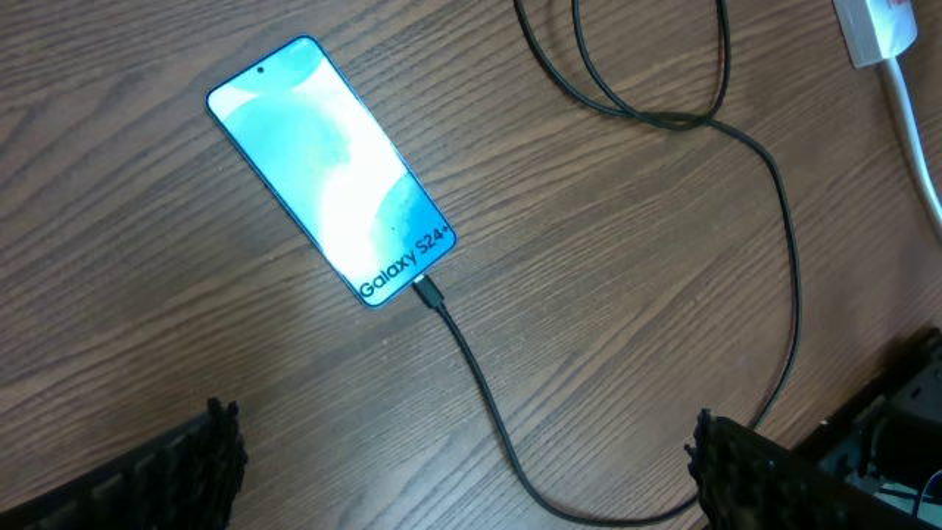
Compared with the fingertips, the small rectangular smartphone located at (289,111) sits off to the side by 10.7 cm left.
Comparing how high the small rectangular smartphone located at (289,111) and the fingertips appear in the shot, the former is higher.
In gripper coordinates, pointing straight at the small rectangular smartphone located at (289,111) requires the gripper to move up.
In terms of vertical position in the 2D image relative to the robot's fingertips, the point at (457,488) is further down.
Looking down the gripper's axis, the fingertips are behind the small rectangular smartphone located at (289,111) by 21.9 cm.
